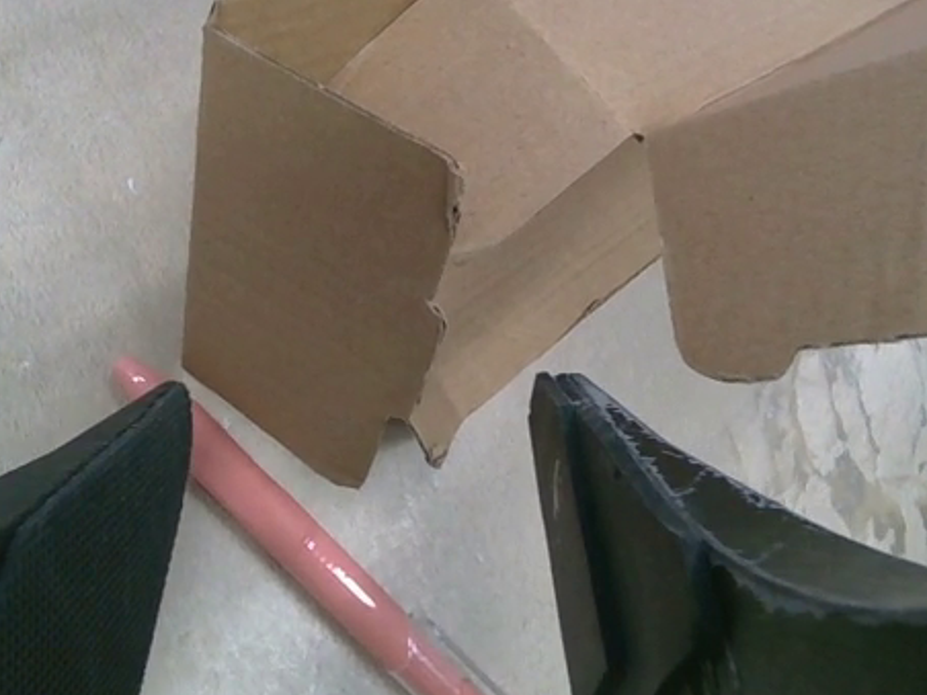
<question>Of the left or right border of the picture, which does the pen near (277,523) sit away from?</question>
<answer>right</answer>
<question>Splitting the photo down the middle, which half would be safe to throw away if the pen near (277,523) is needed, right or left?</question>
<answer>right</answer>
